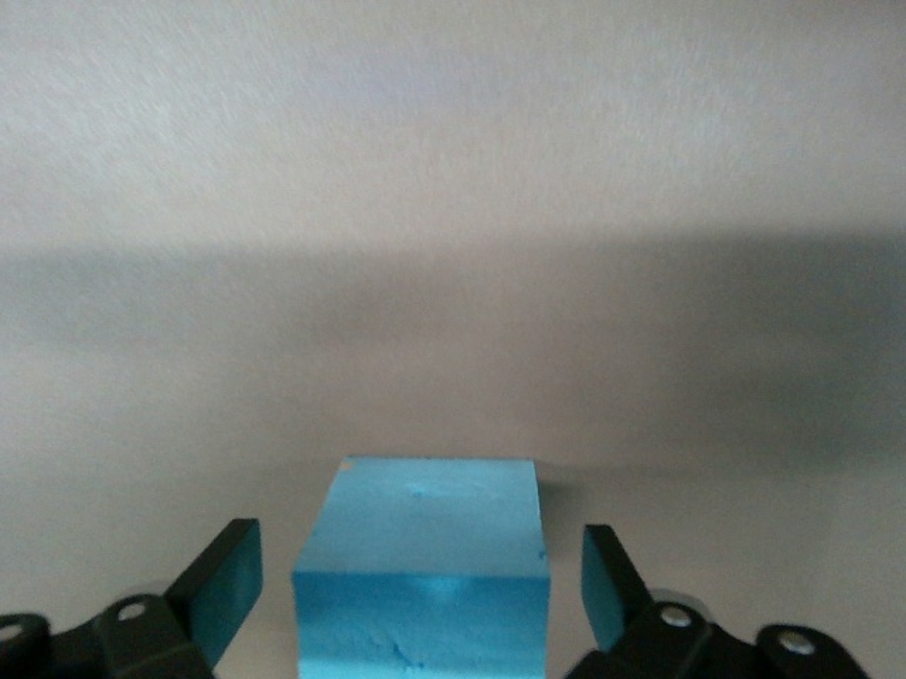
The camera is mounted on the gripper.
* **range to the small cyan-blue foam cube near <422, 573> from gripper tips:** 0.041 meters
